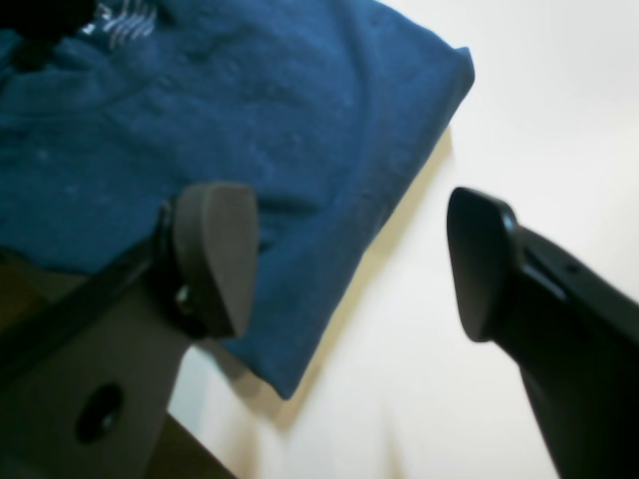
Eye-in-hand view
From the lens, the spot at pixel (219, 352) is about 7.6 inches away.
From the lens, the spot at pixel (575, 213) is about 8.9 inches away.
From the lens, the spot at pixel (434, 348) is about 8.0 inches away.
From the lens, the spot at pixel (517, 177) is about 8.9 inches away.
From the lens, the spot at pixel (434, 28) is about 9.3 inches away.
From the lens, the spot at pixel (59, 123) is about 7.4 inches away.
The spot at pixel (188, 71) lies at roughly 7.9 inches from the camera.
